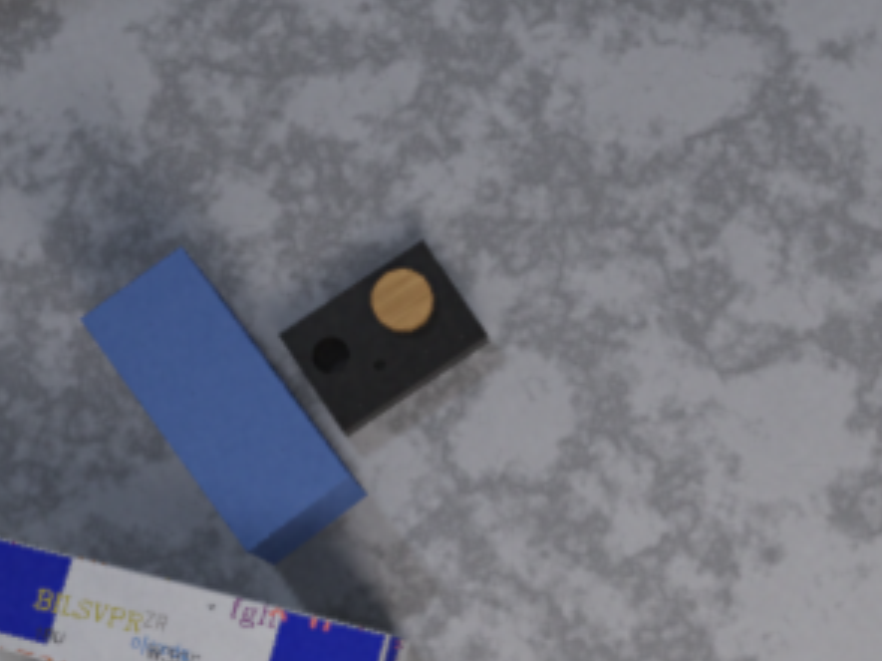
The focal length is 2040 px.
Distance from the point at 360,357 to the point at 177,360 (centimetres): 8.5
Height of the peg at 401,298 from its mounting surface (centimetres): 0.7
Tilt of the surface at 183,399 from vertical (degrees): 90
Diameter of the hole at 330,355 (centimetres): 1.5
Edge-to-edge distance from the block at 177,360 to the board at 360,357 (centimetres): 0.7
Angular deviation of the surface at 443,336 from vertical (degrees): 89
